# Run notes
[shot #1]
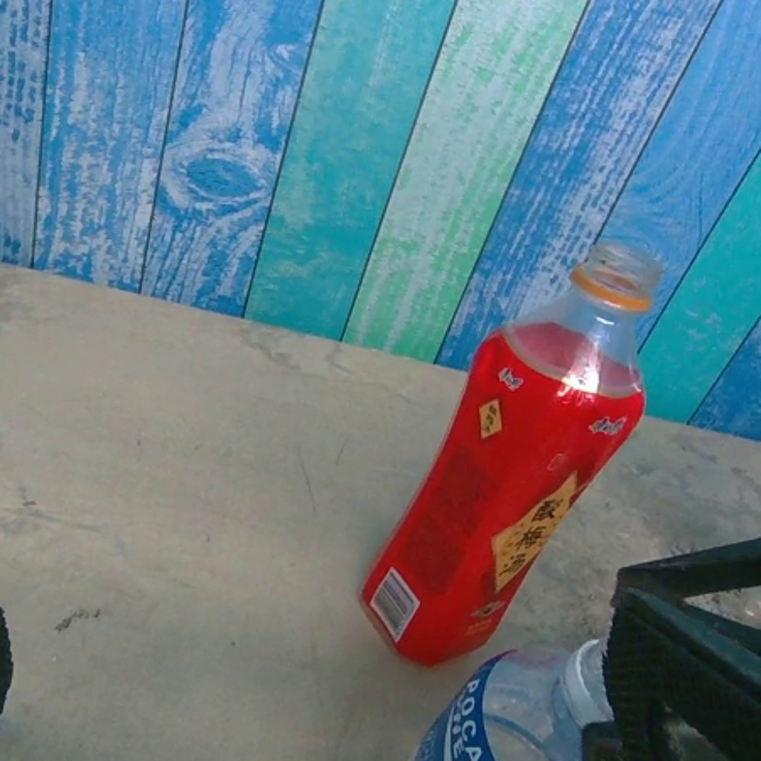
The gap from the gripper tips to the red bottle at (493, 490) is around 19.4 centimeters.
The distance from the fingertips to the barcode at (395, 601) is 24.6 centimeters.
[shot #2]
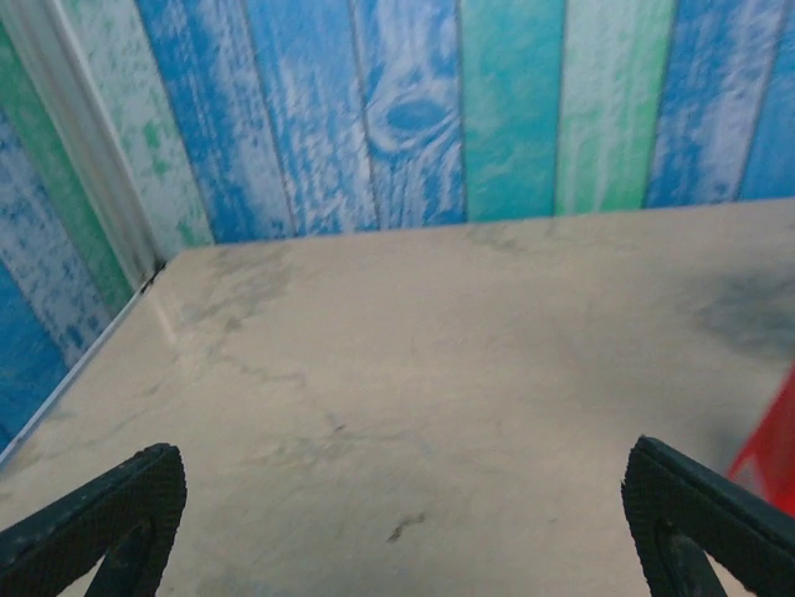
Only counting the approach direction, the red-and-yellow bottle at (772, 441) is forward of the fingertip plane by 8.4 centimeters.
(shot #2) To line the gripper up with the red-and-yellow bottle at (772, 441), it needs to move 15.7 centimeters right.
